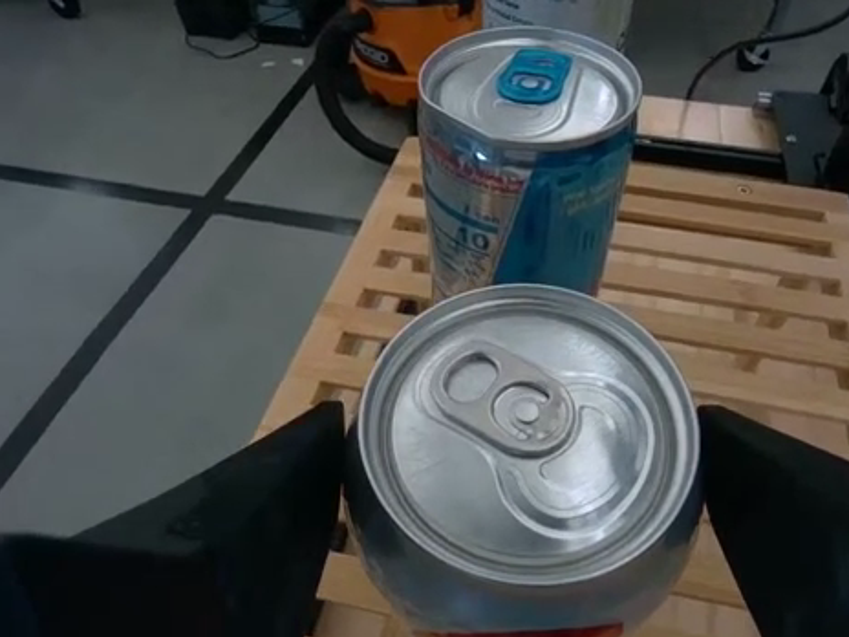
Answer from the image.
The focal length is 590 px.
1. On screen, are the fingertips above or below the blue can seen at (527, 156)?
below
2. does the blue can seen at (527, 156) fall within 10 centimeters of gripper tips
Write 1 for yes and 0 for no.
1
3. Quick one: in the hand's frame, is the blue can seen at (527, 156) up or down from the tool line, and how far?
up by 4.8 centimeters
